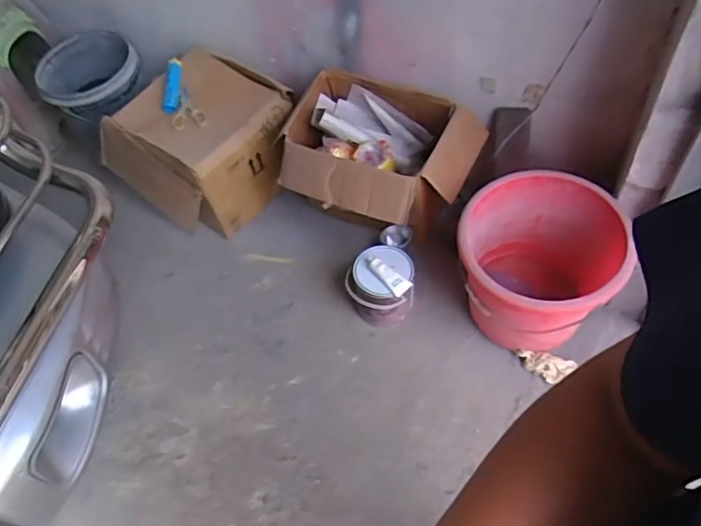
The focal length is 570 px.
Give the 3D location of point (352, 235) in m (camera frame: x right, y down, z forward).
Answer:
(0.007, -0.092, 1.911)

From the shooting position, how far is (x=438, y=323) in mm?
1540

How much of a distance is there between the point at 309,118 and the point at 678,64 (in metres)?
0.993

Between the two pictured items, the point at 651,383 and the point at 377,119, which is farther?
the point at 377,119

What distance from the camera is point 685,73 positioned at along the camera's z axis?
1066 mm

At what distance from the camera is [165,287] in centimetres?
171.0

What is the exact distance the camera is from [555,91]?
140.0cm

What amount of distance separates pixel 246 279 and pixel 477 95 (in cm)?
91.0

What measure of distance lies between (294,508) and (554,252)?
954mm

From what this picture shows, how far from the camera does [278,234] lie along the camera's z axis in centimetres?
189.1

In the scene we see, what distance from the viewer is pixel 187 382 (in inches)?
60.46

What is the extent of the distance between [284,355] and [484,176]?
2.529 feet

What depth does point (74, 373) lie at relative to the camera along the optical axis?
820 millimetres

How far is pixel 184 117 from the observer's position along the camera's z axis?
68.50 inches

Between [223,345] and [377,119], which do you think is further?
[377,119]

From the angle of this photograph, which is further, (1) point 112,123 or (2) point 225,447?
(1) point 112,123

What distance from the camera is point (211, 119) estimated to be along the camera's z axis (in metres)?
1.741

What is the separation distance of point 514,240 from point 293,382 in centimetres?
71.9

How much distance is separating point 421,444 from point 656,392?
45.23 inches

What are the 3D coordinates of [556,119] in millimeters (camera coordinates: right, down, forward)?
(542, -377, 1517)

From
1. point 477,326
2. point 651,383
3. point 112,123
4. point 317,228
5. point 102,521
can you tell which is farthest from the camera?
point 317,228

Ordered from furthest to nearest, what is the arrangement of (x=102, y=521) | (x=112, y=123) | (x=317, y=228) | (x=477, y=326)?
(x=317, y=228) > (x=112, y=123) > (x=477, y=326) > (x=102, y=521)

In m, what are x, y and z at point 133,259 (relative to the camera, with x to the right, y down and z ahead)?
(-0.807, -0.012, 2.113)
